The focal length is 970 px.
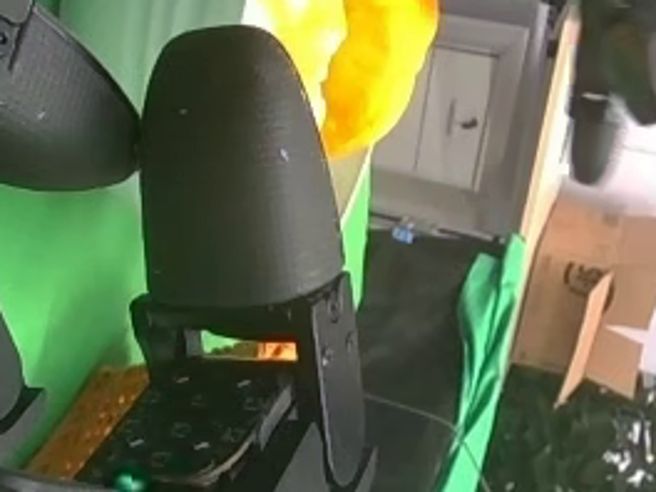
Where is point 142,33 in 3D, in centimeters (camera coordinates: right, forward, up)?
(-6.1, 31.8, 6.9)

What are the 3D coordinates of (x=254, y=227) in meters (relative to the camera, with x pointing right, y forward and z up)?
(-0.013, 0.165, 0.003)

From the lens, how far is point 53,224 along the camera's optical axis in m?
0.39

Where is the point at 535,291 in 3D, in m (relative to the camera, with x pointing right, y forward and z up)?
(0.532, 2.585, -0.123)

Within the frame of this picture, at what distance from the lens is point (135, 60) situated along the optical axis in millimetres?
319

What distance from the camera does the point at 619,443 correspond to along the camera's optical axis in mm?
4729

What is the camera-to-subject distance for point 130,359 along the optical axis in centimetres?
47.6

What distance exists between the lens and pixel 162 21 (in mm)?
314

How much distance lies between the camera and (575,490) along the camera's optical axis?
4645 mm

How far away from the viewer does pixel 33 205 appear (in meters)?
0.37

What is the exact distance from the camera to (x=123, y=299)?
0.46 m

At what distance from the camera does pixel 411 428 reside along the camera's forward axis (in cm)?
121.0
